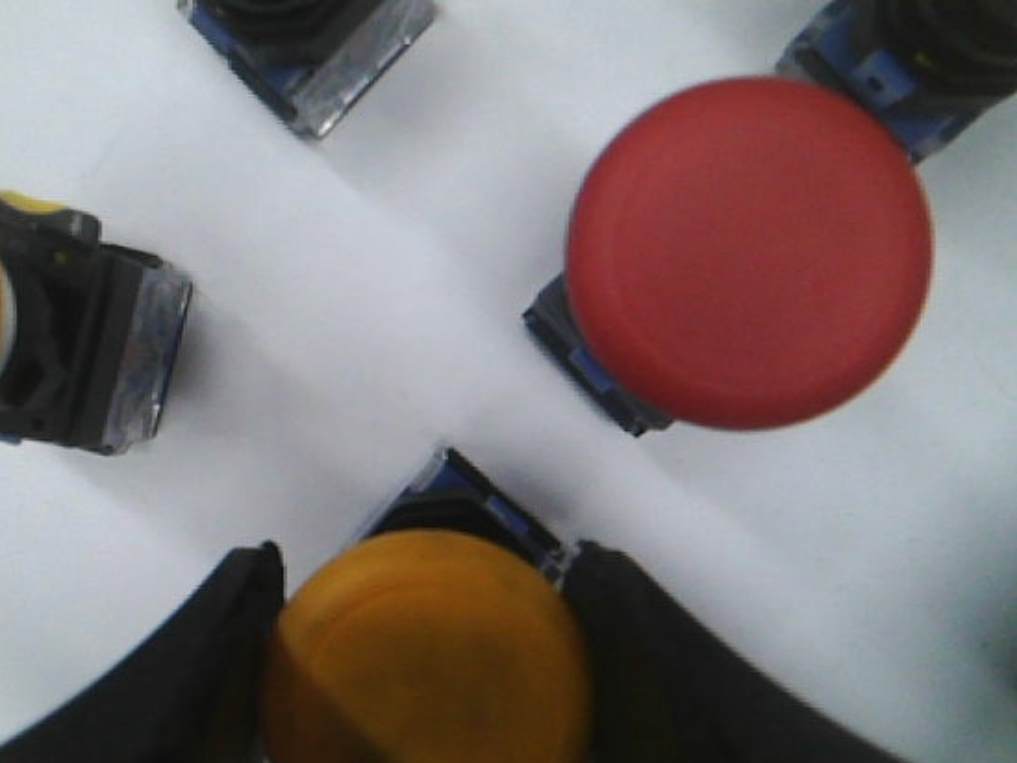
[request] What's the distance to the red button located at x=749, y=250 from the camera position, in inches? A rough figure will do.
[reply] About 4 inches.
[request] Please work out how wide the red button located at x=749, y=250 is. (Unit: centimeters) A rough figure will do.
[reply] About 4 centimeters.
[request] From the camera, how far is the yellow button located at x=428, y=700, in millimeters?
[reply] About 101 millimeters.
